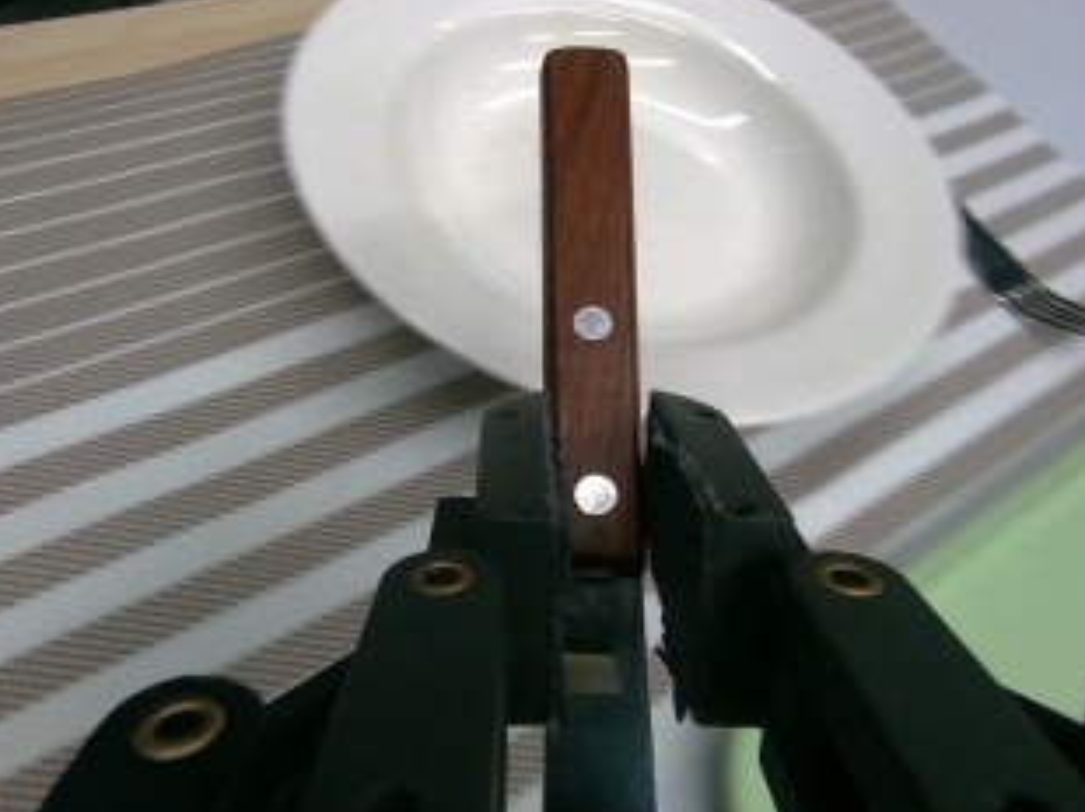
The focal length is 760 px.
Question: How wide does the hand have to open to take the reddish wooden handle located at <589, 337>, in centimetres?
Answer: Approximately 1.2 centimetres.

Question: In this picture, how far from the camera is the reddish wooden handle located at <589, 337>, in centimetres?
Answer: It's about 10.1 centimetres away.

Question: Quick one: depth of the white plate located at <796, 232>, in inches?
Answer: Somewhere near 10.0 inches.

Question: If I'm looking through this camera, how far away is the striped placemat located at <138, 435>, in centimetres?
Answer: Estimated at 19.2 centimetres.

